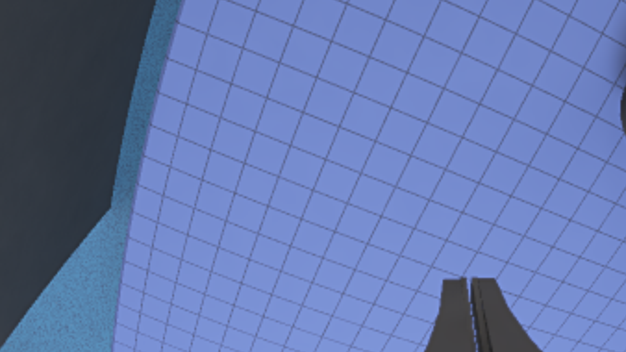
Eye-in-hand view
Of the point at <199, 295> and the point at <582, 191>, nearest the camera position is the point at <582, 191>.
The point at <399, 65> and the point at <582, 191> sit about 8.2 centimetres from each other.
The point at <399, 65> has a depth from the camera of 17.4 centimetres.
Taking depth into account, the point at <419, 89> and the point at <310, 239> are 7.1 centimetres apart.
